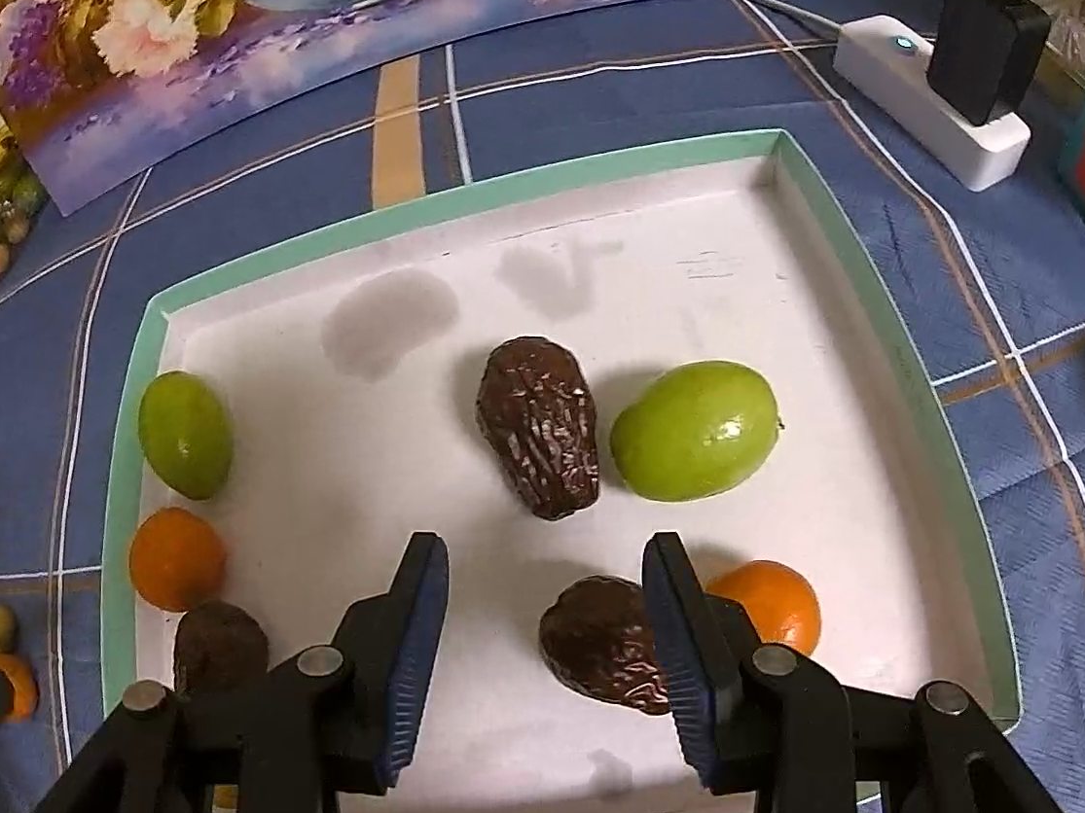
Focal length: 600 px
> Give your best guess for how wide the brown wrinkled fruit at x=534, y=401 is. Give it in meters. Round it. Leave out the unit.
0.03
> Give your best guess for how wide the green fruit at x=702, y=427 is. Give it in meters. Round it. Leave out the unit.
0.05
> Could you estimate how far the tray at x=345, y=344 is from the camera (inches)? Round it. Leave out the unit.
9
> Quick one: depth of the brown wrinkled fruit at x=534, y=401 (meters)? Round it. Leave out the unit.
0.18
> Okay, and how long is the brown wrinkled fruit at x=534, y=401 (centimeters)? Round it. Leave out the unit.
6
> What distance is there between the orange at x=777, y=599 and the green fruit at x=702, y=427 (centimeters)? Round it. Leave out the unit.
5
